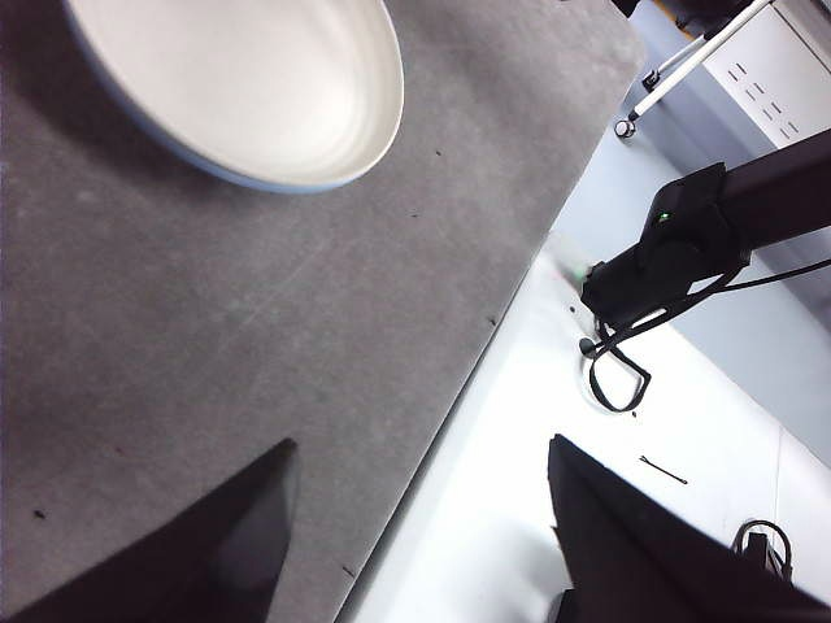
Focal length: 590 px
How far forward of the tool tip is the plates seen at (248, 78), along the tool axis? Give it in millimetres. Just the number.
325
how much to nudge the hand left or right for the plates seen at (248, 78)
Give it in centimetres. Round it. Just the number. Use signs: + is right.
-12
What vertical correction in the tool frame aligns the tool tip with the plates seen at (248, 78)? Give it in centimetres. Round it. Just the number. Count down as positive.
-8
